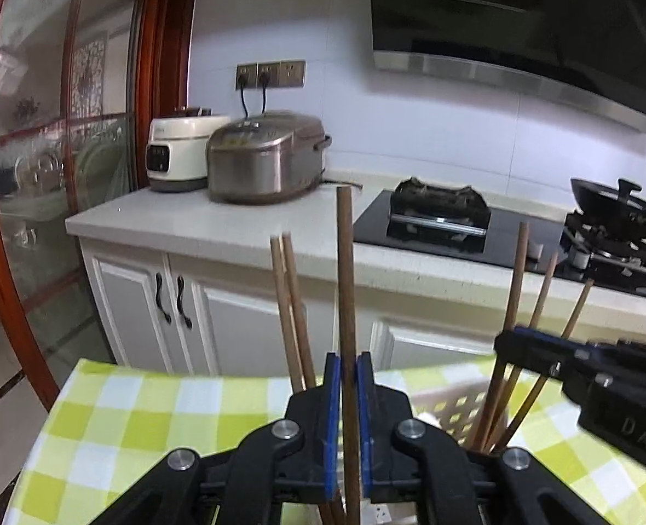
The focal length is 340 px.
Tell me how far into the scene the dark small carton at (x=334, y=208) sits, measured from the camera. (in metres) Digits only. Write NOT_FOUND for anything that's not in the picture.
NOT_FOUND
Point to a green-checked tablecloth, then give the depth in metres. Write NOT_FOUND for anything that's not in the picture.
(x=132, y=414), 0.323 m
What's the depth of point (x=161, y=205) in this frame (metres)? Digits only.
0.809
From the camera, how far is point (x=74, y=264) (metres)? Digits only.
0.933
